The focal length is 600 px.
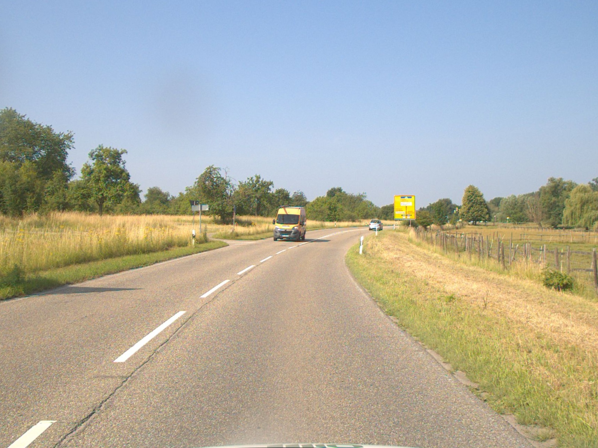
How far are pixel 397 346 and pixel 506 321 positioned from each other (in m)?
2.76

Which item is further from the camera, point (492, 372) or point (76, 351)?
point (76, 351)

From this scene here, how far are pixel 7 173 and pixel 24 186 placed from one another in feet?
13.3

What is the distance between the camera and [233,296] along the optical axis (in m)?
12.7

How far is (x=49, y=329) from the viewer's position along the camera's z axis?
27.6 ft

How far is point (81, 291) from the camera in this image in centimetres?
1326

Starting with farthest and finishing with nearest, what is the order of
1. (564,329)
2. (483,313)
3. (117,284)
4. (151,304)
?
(117,284) > (151,304) > (483,313) > (564,329)

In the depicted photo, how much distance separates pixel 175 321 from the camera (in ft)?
30.4

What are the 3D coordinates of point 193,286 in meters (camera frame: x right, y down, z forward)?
(-2.59, 1.46, 14.75)

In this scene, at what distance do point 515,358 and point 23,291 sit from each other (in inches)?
385

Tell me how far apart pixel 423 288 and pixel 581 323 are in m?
4.00

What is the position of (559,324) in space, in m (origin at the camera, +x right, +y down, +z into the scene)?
(4.32, 1.58, 10.13)

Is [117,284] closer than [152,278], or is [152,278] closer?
[117,284]

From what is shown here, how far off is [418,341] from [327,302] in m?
3.94

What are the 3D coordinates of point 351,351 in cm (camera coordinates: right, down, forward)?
(63, 147, 730)

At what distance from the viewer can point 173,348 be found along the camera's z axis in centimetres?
732

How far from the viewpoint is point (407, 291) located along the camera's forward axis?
13.6m

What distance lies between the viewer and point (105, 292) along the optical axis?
512 inches

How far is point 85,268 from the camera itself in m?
16.9

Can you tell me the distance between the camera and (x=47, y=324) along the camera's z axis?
29.1ft

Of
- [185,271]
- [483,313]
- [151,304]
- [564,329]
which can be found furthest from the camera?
[185,271]

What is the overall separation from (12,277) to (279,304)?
7.84 meters

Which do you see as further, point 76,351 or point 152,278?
point 152,278
